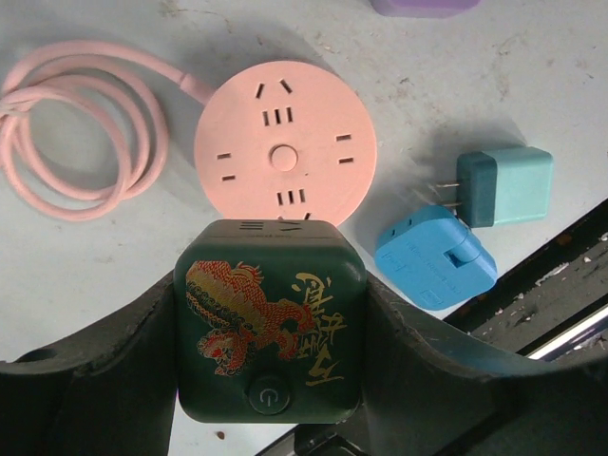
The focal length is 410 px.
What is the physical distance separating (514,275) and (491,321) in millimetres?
37

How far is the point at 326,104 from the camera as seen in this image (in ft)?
0.700

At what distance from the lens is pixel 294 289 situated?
116 mm

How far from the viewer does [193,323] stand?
0.383ft

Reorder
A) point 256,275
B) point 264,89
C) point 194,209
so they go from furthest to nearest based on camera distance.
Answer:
1. point 194,209
2. point 264,89
3. point 256,275

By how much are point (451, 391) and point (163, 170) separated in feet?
0.760

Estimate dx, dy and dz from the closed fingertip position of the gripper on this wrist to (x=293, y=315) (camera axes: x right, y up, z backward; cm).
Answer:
(0.8, -0.7, 3.2)

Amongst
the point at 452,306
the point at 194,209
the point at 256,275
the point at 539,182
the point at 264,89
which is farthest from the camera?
the point at 452,306

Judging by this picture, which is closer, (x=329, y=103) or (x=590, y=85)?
(x=329, y=103)

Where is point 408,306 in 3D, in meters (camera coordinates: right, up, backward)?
(0.026, -0.020, -0.105)

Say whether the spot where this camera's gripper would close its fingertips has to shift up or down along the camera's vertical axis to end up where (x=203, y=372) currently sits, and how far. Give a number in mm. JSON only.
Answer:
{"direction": "down", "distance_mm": 25}

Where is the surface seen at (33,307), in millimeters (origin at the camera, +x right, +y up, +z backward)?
(-206, -61, -297)

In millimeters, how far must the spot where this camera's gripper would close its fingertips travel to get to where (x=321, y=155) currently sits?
97

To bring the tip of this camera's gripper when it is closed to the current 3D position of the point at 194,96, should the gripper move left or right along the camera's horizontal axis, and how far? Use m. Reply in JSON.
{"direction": "left", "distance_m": 0.050}

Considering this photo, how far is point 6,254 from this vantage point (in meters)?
0.279

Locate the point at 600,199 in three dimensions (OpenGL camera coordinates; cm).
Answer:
(18.5, 1.8, -26.5)

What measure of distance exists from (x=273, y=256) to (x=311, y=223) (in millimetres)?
35

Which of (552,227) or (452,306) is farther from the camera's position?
(452,306)

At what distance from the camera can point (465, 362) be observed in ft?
0.223

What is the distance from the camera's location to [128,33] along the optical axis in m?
0.225

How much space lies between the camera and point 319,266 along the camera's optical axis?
116mm

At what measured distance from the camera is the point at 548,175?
0.232 metres

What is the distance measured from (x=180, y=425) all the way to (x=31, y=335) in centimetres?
14.2

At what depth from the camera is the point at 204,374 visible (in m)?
0.120

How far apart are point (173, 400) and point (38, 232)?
0.225m

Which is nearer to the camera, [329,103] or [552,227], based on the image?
[329,103]

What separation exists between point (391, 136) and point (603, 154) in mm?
128
